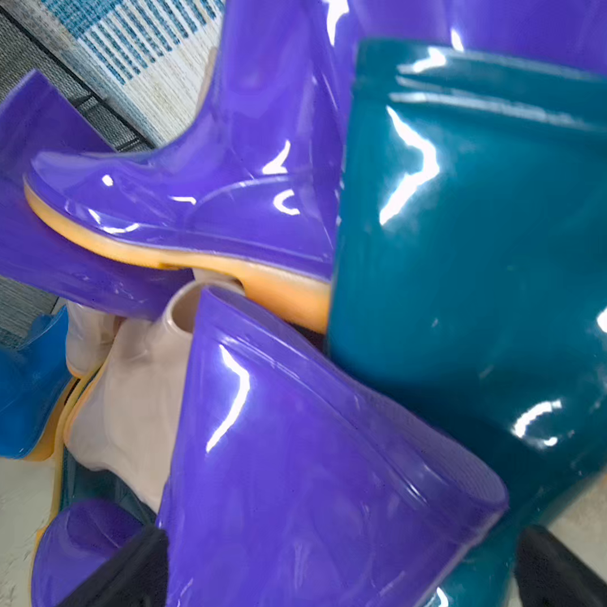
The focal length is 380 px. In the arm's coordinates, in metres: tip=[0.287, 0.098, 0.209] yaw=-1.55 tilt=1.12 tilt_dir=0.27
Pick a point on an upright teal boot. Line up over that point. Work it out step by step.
Upright teal boot: pixel (571, 236)
Going straight down, the gripper lands at: (461, 585)
Offset right in the image ≈ 0.076 m
Offset up in the image ≈ 0.088 m
Image right, in the arm's axes = (cos(yaw), sin(yaw)) = (cos(-1.55), sin(-1.55)) = (0.021, -1.000)
Image up, in the arm's axes = (-sin(yaw), cos(yaw)) = (1.000, 0.021)
Move = offset right × image right + offset up × image up = 0.076 × (0.021, -1.000) + 0.088 × (1.000, 0.021) = (0.090, -0.074) m
Goal = tip + move = (0.287, 0.098) + (0.090, -0.074) = (0.377, 0.024) m
Distance to move = √(0.090² + (-0.074)²) = 0.117 m
Lined up to begin with (within 0.02 m)? 0.117 ≥ 0.02, so no
